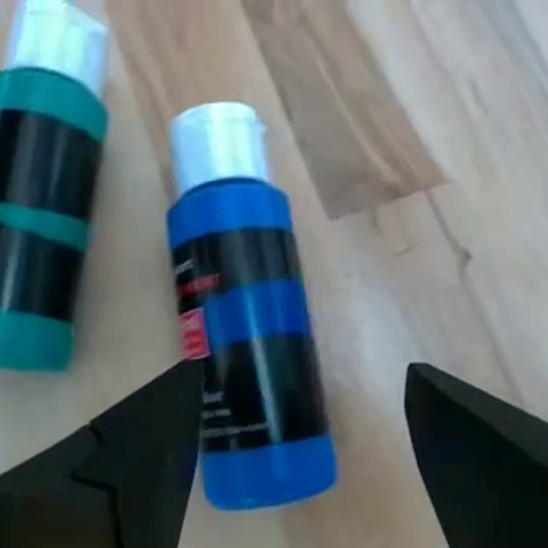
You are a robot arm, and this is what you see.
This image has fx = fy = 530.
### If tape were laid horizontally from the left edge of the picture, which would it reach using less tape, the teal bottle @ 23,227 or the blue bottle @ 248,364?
the teal bottle

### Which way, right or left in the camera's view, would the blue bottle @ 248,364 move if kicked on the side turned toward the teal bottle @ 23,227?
right

